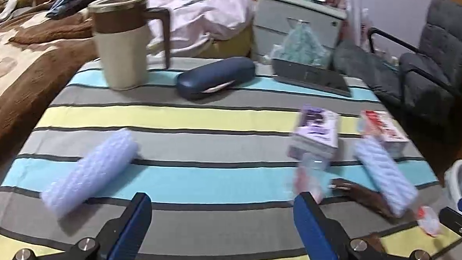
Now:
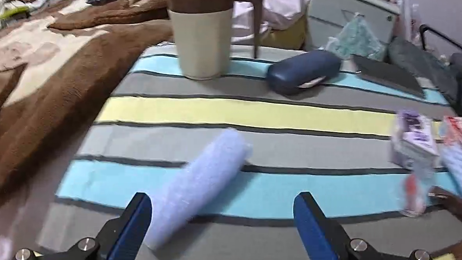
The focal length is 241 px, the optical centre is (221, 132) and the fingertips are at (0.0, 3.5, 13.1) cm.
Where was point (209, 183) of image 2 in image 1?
[99, 173]
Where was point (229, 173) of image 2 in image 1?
[117, 165]
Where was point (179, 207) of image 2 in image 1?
[73, 188]
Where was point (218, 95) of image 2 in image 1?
[130, 102]
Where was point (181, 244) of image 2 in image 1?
[80, 219]
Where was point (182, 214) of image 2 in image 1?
[78, 196]
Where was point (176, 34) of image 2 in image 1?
[100, 51]
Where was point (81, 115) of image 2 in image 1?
[25, 124]
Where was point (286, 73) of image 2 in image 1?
[192, 80]
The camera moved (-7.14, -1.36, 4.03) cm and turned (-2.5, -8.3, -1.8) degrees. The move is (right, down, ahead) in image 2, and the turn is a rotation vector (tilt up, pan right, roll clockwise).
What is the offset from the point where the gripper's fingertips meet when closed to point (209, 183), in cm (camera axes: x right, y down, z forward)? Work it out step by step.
In image 1: (99, 173)
Lens distortion: too large to triangulate
Depth ≈ 16.7 cm
Right of the camera = (x − centre x) × depth / focal length = (209 − 221) × 16.7 / 241 = -0.8 cm
Down from the camera = (y − centre y) × depth / focal length = (183 − 132) × 16.7 / 241 = 3.5 cm
Offset = (right, down, depth) − fingertips = (-0.8, 3.5, 16.7) − (0.0, 3.5, 13.1) = (-0.8, 0.0, 3.6) cm
Is that point where the fingertips would close? no
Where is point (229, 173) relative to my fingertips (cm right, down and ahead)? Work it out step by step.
In image 1: (117, 165)
Lens distortion: too large to triangulate
Depth ≈ 18.0 cm
Right of the camera = (x − centre x) × depth / focal length = (229 − 221) × 18.0 / 241 = 0.6 cm
Down from the camera = (y − centre y) × depth / focal length = (173 − 132) × 18.0 / 241 = 3.1 cm
Offset = (right, down, depth) − fingertips = (0.6, 3.1, 18.0) − (0.0, 3.5, 13.1) = (0.6, -0.4, 4.9) cm
Is that point where the fingertips would close? no
